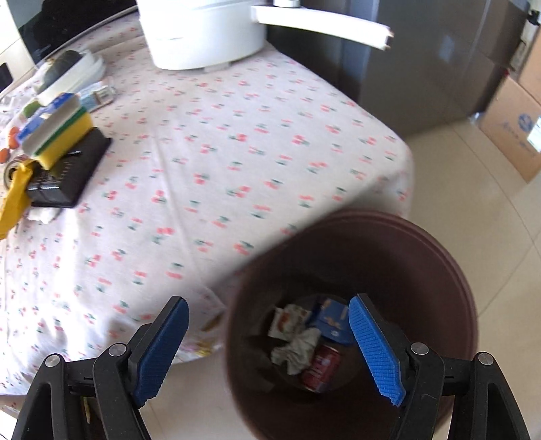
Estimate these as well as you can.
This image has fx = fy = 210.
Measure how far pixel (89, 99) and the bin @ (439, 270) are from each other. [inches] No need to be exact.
It comes to 22 inches.
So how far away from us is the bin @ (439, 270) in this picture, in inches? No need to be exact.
Its depth is about 9 inches.
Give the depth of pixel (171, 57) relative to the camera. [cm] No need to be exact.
30 centimetres.
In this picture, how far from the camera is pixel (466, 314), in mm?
Looks like 185 millimetres.
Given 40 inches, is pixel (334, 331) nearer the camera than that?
yes
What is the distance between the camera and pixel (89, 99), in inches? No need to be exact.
Roughly 11 inches from the viewpoint.
